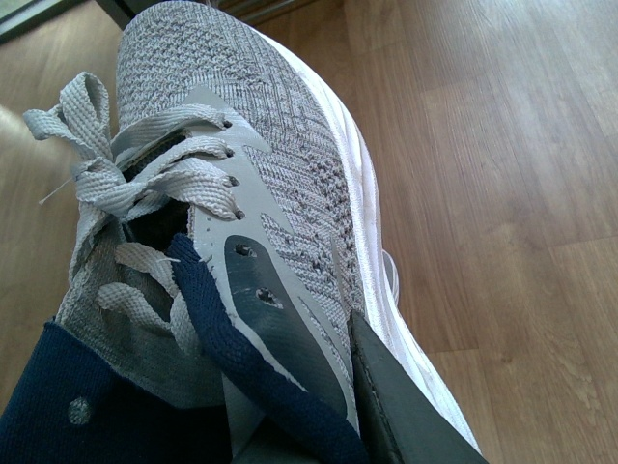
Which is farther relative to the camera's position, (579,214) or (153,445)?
(579,214)

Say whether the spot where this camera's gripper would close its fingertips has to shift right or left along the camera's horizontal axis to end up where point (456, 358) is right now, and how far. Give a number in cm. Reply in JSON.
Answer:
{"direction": "right", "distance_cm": 19.8}

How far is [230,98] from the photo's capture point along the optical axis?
0.417 feet

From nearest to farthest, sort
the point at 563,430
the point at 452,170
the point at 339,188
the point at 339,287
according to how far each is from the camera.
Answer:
1. the point at 339,287
2. the point at 339,188
3. the point at 563,430
4. the point at 452,170

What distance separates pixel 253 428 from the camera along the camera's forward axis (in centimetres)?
6.6

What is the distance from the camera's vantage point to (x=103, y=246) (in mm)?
96

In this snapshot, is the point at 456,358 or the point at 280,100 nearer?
the point at 280,100

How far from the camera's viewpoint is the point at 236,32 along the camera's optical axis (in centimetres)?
14.7

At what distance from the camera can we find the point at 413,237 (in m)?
0.608

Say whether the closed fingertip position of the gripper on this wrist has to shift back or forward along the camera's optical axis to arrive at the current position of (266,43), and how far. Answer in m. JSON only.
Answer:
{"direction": "forward", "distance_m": 0.047}

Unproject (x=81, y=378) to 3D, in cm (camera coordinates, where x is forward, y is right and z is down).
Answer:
(9.0, -5.4, 3.3)

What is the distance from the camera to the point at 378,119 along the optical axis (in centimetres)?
70.0

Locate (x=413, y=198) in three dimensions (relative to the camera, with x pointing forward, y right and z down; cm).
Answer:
(62.7, 17.0, -6.2)

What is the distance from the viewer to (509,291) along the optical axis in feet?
1.747

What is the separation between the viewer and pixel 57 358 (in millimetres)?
89

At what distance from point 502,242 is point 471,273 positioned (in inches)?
2.51

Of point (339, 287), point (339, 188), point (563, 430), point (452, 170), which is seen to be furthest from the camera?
point (452, 170)

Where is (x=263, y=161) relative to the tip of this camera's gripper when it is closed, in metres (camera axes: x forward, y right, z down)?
(0.009, -0.021, -0.044)

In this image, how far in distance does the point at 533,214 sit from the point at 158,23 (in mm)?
564

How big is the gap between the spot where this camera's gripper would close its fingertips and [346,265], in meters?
0.016

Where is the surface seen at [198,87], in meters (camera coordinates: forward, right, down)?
(0.131, -0.038, -0.051)

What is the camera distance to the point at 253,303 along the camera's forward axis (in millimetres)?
69

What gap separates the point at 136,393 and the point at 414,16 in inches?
33.07

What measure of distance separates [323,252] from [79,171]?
0.067m

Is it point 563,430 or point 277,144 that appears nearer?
point 277,144

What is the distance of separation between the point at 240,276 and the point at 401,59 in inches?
30.06

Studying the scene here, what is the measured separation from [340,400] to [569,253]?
57.0 centimetres
